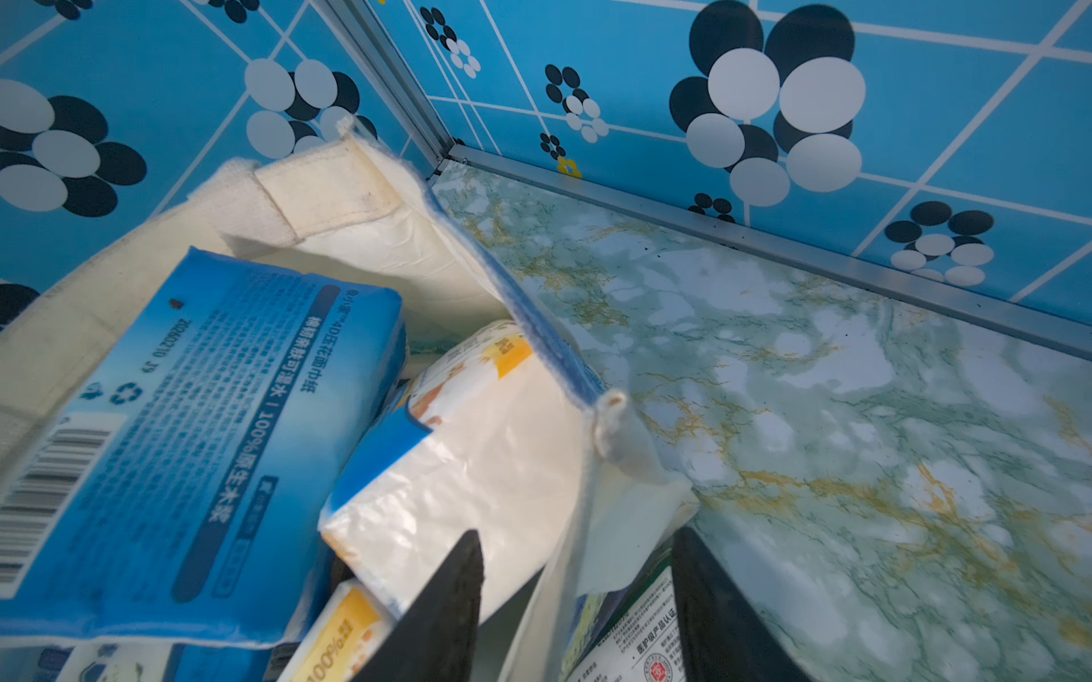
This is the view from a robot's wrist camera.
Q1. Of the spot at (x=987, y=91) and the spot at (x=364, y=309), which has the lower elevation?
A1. the spot at (x=987, y=91)

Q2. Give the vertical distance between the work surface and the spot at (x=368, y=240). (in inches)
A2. 9.1 inches

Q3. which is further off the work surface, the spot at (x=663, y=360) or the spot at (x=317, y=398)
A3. the spot at (x=317, y=398)

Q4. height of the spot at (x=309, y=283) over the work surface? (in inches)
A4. 9.3 inches

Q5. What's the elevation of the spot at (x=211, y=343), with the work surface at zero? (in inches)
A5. 10.0 inches

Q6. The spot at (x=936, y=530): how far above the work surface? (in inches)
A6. 0.0 inches

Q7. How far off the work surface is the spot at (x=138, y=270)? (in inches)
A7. 10.1 inches

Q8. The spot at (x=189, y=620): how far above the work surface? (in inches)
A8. 9.7 inches

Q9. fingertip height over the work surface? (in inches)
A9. 9.8 inches

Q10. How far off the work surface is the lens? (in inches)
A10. 13.9 inches

